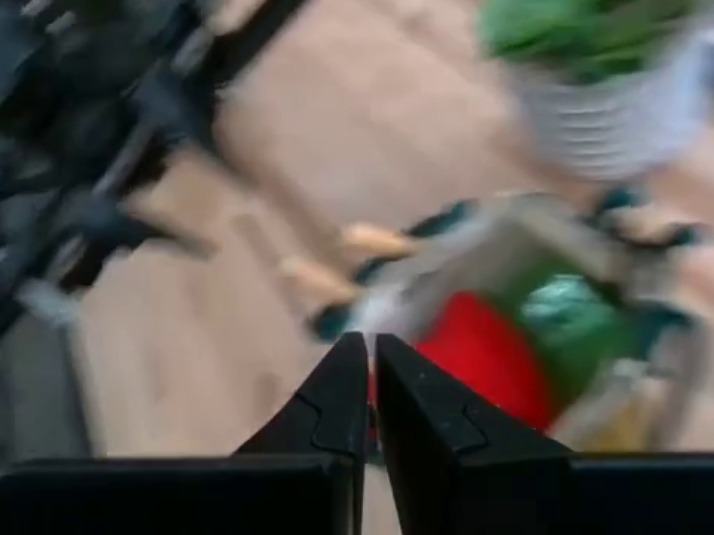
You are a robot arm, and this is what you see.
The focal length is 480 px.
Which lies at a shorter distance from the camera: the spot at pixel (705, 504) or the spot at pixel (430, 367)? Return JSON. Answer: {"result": "spot at pixel (705, 504)"}
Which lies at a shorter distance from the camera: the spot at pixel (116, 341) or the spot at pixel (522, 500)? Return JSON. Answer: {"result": "spot at pixel (522, 500)"}
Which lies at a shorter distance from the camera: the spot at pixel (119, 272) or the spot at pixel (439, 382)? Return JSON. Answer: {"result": "spot at pixel (439, 382)"}
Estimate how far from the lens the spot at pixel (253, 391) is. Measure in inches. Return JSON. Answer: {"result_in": 19}
